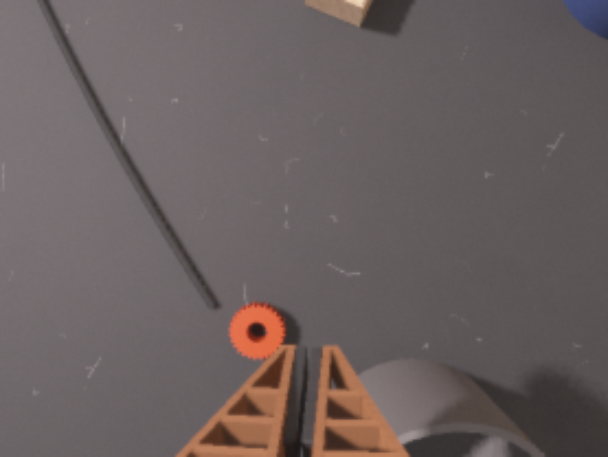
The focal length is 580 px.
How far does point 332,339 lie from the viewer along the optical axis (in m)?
0.258

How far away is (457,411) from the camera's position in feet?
0.590

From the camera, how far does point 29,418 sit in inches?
10.36

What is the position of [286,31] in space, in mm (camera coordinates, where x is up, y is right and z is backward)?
(89, -9, -257)

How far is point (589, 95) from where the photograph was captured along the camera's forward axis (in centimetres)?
25.2

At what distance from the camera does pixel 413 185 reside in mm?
256

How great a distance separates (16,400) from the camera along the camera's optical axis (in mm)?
263

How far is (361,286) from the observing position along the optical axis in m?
0.257

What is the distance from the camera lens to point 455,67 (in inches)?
10.01

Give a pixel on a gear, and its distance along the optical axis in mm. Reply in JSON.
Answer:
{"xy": [251, 341], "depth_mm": 247}
